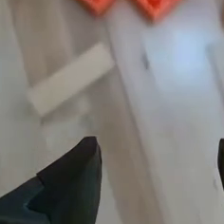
(1) Can I get the width of the tan block at x=69, y=79? Tell me briefly.
Solution: It's about 2.4 centimeters across.
(2) How long is the tan block at x=69, y=79 at its longest point? Tell me briefly.
Solution: I'd put the tan block at x=69, y=79 at 7.6 centimeters.
